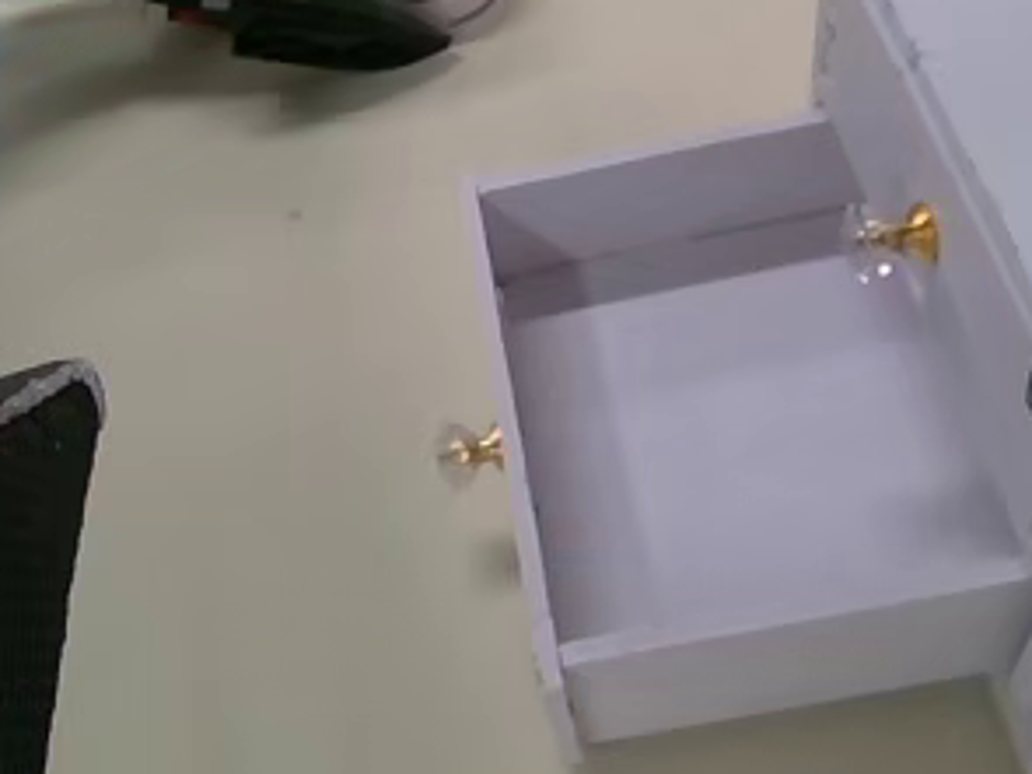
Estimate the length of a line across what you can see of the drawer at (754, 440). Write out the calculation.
Real size ≈ 14.7 cm
Edges: (700, 141), (803, 703)
Size in the image = sqrt((803 - 700)^2 + (703 - 141)^2) = 571 px
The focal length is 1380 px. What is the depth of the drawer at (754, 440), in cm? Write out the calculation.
Depth = focal length * real size / size in the image = 1380 * 14.7 / 571 = 35.5 cm
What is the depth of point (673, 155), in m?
0.373
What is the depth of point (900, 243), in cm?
30.9
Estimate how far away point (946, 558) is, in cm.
34.0
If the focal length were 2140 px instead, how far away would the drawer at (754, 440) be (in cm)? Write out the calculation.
Depth = focal length * real size / size in the image = 2140 * 14.7 / 571 = 55.1 cm
